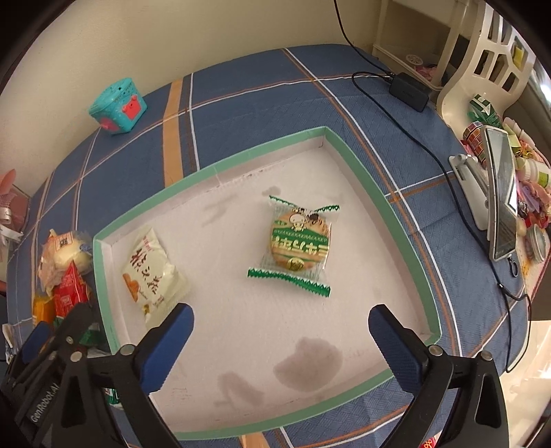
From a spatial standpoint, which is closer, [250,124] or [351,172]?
[351,172]

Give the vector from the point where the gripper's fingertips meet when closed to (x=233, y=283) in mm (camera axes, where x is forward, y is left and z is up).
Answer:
(51, 41, 0)

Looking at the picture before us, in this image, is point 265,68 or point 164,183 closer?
point 164,183

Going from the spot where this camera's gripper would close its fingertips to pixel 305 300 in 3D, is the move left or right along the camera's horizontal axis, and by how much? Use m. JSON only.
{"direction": "right", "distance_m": 0.022}

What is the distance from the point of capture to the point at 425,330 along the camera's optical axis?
0.488 feet

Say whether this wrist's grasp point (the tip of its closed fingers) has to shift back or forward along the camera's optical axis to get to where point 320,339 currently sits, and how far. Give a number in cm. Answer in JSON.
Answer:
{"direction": "forward", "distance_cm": 3.4}

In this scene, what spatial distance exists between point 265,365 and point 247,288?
0.227 feet

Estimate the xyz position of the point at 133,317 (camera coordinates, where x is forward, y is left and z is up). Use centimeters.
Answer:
(17.5, 15.5, -7.9)

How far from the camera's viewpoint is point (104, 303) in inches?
6.19

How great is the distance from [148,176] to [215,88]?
181 millimetres

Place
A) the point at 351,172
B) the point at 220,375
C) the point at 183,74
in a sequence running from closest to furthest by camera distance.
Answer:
the point at 220,375
the point at 351,172
the point at 183,74

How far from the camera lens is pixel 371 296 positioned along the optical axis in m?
0.169

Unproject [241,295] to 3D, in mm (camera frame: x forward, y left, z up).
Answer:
(177, 33, -45)

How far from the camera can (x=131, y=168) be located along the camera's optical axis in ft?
0.754

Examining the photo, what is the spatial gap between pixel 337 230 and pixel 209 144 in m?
0.178

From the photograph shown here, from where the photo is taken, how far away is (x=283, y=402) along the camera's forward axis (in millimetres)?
149

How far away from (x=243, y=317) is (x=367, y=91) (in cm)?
35.2

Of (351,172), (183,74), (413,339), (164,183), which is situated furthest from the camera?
(183,74)

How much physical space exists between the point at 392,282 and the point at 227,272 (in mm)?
149

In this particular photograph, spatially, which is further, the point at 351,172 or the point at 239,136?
the point at 239,136

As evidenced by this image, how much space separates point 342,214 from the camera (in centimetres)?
19.2

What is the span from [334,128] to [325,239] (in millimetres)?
150

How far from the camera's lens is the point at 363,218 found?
18.9 cm

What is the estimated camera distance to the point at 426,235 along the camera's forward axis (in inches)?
7.13

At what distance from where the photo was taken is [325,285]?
6.47 inches

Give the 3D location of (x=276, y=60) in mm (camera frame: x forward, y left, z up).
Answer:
(284, 4, 336)

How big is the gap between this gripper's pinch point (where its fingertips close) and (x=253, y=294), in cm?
5.3
